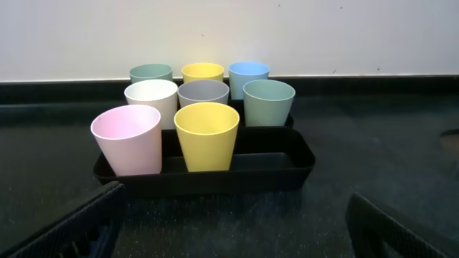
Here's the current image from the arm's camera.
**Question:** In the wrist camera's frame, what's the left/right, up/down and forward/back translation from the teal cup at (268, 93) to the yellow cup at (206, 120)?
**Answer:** left by 0.093 m, down by 0.044 m and back by 0.052 m

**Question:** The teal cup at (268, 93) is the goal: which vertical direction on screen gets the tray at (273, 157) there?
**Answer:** up

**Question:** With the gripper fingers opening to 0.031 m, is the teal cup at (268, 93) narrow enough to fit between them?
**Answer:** no

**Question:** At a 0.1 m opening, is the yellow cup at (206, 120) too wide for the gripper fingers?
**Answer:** no

